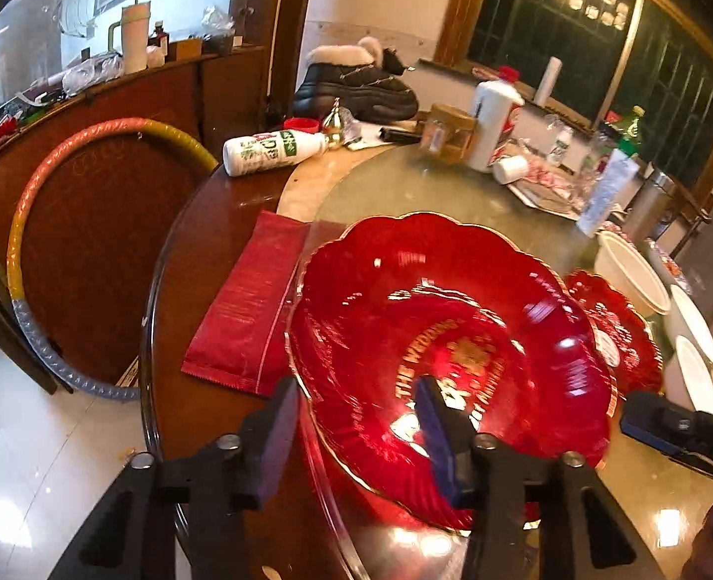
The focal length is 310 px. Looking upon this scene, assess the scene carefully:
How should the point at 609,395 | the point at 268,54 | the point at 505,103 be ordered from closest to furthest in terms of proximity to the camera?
the point at 609,395 < the point at 505,103 < the point at 268,54

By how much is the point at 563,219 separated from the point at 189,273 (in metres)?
0.540

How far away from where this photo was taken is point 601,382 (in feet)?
0.465

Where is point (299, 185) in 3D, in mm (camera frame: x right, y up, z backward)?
(-71, 131, -364)

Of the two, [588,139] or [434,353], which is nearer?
[434,353]

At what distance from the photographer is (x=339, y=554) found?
4.82 inches

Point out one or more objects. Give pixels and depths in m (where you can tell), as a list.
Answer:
- red packet (248, 305): 0.214 m
- large red plate (447, 335): 0.200 m
- hoop (73, 141)
- round table (636, 490)

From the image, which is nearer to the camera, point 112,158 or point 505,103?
point 505,103

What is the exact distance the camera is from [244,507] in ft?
0.199

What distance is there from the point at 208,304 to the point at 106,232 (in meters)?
0.826

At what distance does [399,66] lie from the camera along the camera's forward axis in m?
0.492

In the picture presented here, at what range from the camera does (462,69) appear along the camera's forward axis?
4.050ft

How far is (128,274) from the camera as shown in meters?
0.833

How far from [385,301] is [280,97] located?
1.597m

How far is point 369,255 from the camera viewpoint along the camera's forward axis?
196 mm

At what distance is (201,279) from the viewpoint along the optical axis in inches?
9.60

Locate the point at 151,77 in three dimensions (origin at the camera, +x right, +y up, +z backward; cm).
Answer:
(-65.8, 69.4, -64.1)

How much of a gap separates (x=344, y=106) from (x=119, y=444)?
1.138 meters
